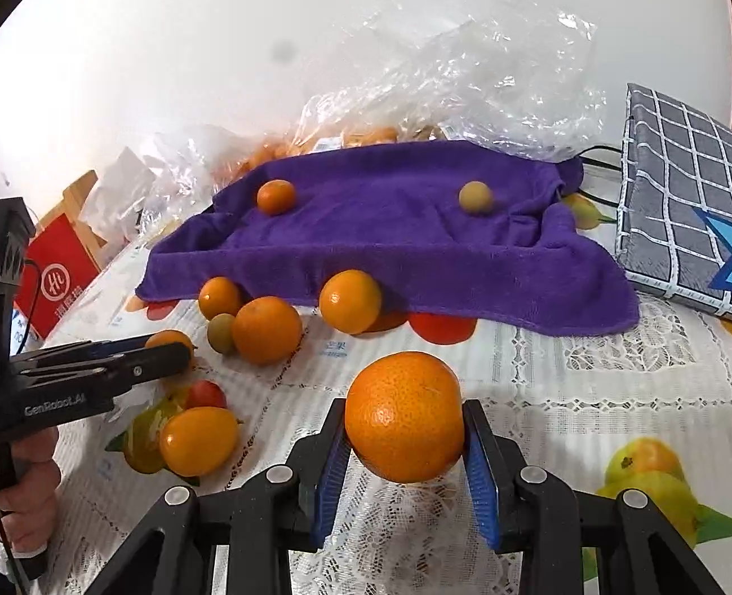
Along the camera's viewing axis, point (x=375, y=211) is 29.7 centimeters out.
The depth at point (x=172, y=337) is 19.5 centimeters.
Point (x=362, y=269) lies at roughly 19.7 centimeters from the camera.
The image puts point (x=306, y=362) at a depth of 18.8 centimeters.
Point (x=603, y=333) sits 14.9 centimeters from the camera.
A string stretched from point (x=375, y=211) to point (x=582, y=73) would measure 24.1 centimeters.
